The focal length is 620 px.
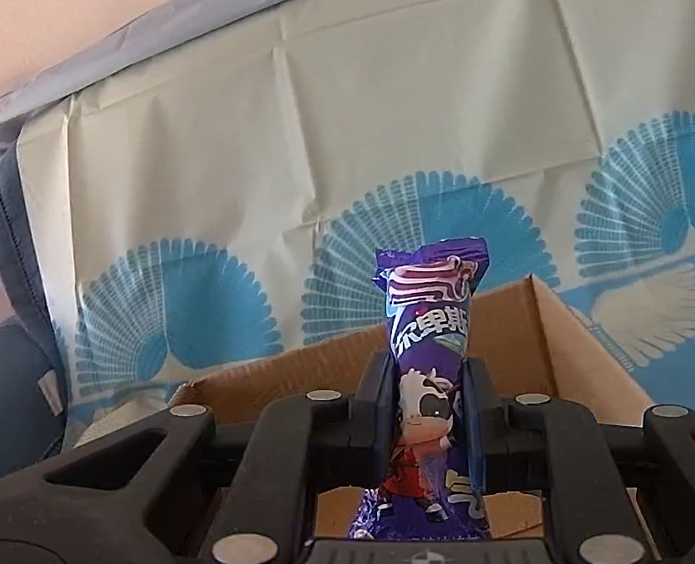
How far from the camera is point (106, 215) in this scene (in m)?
0.710

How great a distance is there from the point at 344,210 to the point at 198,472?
588 mm

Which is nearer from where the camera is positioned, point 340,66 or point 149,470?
point 149,470

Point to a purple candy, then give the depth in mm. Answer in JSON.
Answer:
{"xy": [433, 333], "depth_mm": 132}

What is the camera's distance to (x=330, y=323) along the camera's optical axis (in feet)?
2.174

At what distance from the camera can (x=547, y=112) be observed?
0.635 meters

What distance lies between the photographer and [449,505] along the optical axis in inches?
4.46

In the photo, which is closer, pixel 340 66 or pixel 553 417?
pixel 553 417

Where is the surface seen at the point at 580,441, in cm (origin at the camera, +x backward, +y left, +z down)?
(-8.2, -3.2, 2.3)

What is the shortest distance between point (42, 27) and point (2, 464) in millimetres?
671

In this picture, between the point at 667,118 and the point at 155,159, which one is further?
the point at 155,159

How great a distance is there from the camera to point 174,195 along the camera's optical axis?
70.4 centimetres

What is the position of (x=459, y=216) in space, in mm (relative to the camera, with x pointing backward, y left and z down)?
(-650, -118, -69)

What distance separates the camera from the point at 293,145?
2.227 ft

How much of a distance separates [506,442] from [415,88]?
0.612m

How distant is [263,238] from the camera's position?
68.4 centimetres

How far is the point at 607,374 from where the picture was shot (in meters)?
0.295

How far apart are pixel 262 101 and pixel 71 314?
34.4cm
